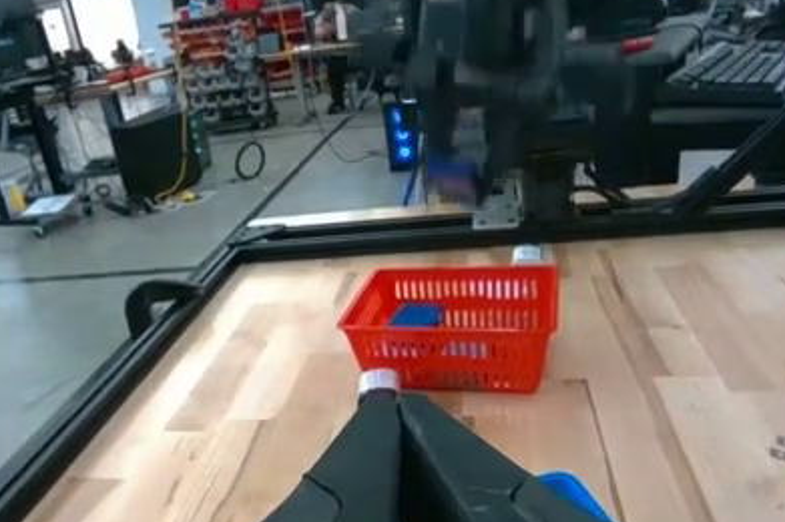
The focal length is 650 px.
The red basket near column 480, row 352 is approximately 14.7 centimeters in width.
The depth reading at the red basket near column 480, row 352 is 44.8 centimeters.
